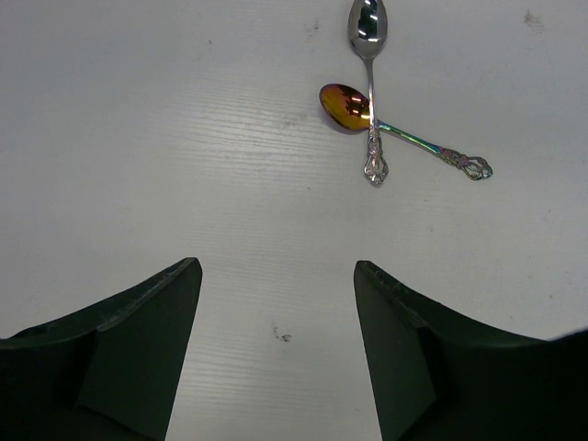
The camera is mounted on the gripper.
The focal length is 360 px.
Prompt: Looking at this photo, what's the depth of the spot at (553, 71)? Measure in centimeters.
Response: About 31.3 cm

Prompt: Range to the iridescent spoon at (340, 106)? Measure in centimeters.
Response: About 29.5 cm

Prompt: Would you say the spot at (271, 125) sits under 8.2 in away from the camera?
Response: Nope

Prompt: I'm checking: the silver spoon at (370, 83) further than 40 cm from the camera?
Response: Nope

